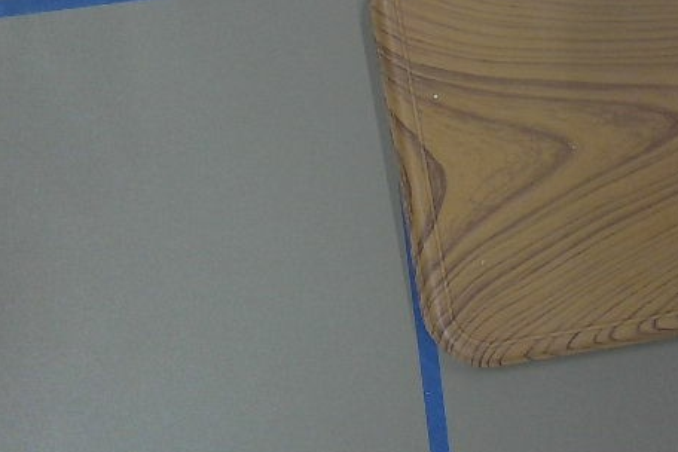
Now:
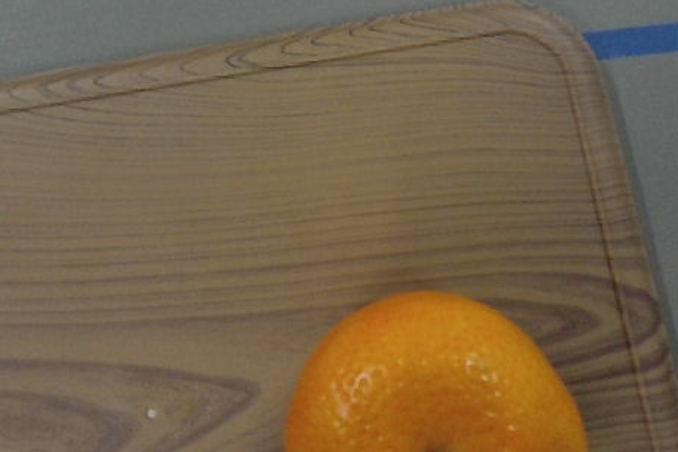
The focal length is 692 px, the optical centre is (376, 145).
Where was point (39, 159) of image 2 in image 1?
out of view
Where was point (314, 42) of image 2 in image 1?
out of view
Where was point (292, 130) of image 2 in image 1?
out of view
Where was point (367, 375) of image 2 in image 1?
out of view
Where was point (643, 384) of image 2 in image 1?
out of view
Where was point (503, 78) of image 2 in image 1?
out of view
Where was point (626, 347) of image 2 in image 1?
out of view
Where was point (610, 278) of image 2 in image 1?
out of view
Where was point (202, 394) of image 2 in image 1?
out of view
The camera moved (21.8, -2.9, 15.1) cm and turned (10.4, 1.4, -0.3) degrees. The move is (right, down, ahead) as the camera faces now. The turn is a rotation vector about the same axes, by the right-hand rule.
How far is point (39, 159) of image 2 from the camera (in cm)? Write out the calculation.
In image 1: out of view, so can't triangulate
Depth by eye ≈ 21.3 cm
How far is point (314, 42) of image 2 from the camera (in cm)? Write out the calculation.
In image 1: out of view, so can't triangulate
Depth by eye ≈ 22.2 cm
